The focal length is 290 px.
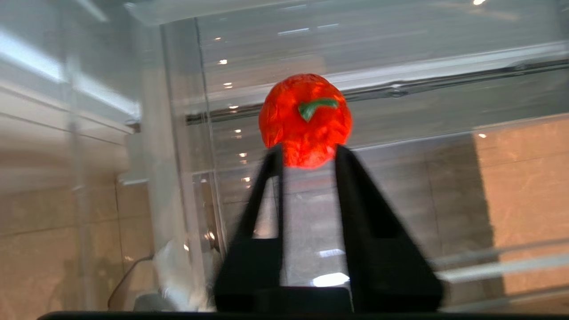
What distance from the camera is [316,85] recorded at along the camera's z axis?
8.29 inches

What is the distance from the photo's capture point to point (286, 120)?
20.7 centimetres
